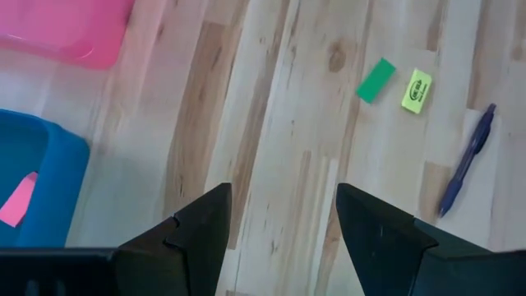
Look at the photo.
Pushing the green eraser at (376, 81) rightward: does that bring it nearer the image centre?
Answer:
no
If the green eraser at (376, 81) is the target, which direction of camera turn would worsen the aim, right or left?
Answer:
left
In the camera view, is neither 'the gripper is left of the yellow eraser at (418, 91)' nor 'the yellow eraser at (418, 91) is right of the gripper' false?
Answer:
yes
